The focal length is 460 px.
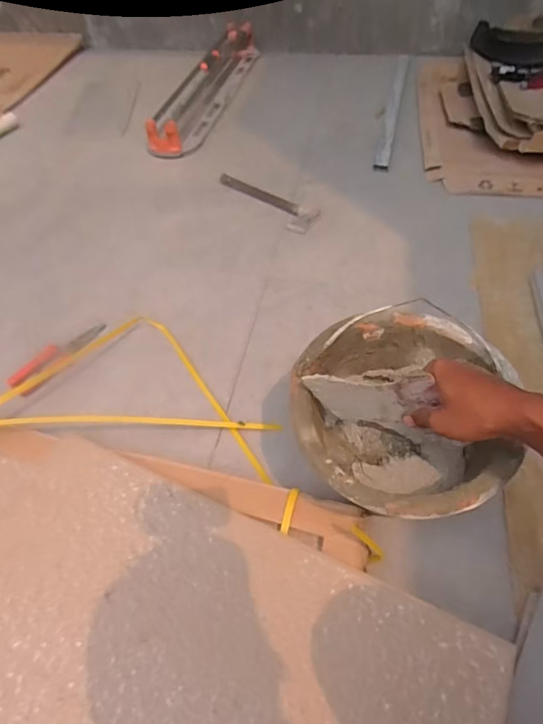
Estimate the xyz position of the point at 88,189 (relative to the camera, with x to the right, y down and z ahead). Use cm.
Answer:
(-40.4, -37.9, 101.8)

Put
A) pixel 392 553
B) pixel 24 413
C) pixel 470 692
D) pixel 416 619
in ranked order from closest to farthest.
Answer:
pixel 470 692 < pixel 416 619 < pixel 392 553 < pixel 24 413

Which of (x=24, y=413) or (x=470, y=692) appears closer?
(x=470, y=692)

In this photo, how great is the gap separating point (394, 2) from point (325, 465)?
5.051 ft

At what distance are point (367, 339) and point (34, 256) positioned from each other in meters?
0.664

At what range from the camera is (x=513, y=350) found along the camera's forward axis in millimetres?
728

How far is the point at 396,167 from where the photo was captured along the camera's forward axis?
3.499 ft

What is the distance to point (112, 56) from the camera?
1.546m

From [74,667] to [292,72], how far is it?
5.137 ft

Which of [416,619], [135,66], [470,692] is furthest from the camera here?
[135,66]

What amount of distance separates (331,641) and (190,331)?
504mm

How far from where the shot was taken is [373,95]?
1301mm

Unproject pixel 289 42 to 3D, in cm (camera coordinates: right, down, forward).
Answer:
(5.9, -106.2, 153.6)

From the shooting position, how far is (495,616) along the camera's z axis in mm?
495

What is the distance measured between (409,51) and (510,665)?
5.423 ft

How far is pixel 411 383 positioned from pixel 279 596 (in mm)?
269

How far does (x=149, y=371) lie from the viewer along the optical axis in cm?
73.5

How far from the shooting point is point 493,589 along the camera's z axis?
0.506 metres

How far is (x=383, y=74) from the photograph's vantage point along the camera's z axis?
1.376 m

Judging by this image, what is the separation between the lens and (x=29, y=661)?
47.7 centimetres

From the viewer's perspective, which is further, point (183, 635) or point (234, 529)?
point (234, 529)

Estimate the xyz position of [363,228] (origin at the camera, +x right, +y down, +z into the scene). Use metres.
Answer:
(0.185, -0.268, 0.925)
